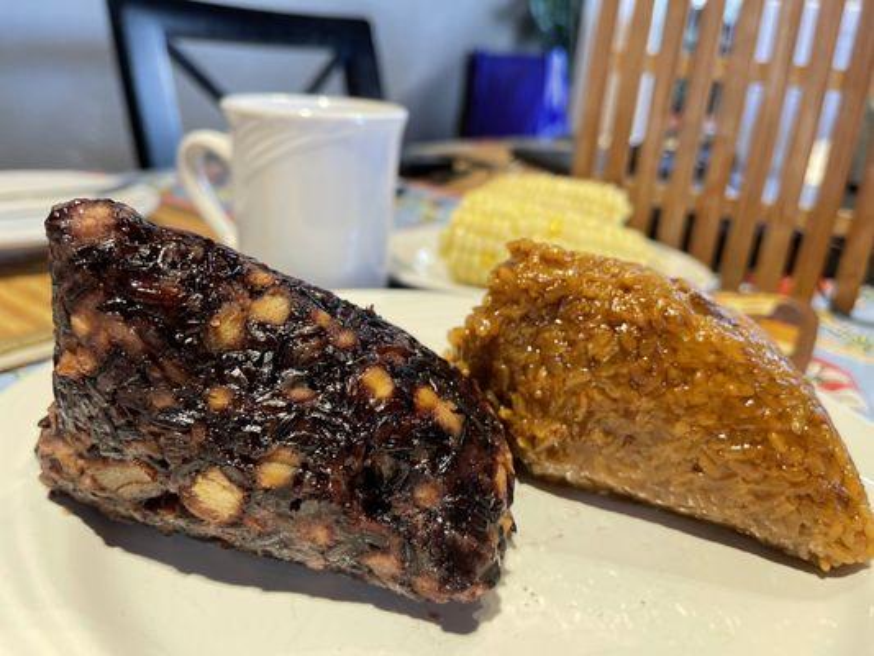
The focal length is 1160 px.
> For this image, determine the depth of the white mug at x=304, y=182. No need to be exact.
About 61 cm.
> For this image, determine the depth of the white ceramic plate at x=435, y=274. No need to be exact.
About 67 cm.
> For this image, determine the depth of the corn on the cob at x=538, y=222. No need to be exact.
About 67 cm.
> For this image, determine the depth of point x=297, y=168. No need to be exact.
About 60 cm.
